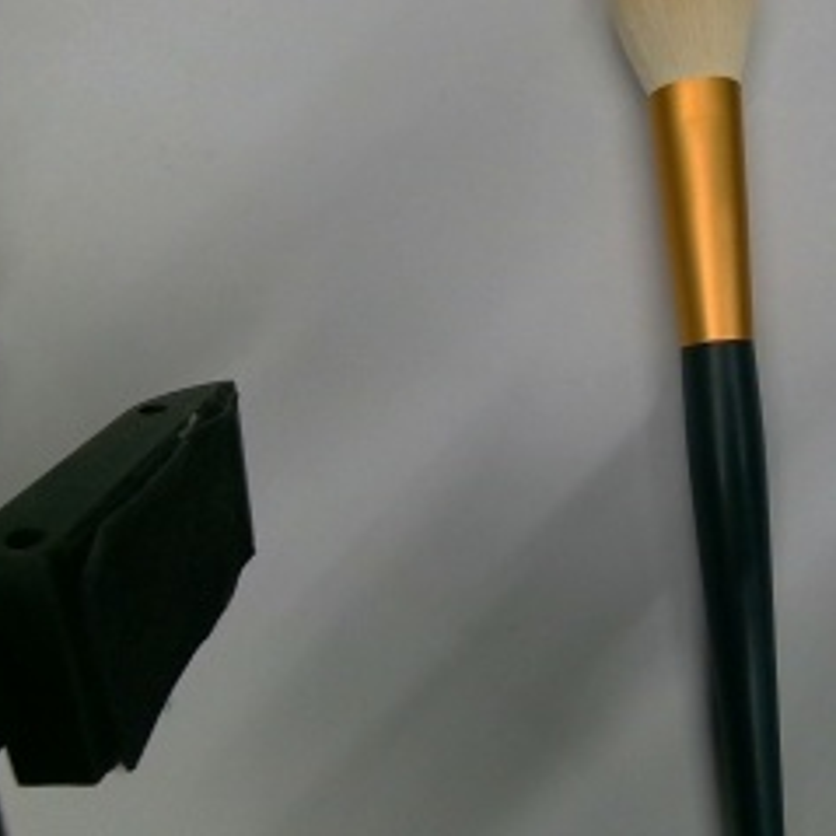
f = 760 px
> I need the length of the gold ferrule. I need it in cm.
Estimated 4.5 centimeters.
> For a two-finger grasp, how wide is the gold ferrule? I need it in cm.
I'd put it at 1.3 centimeters.
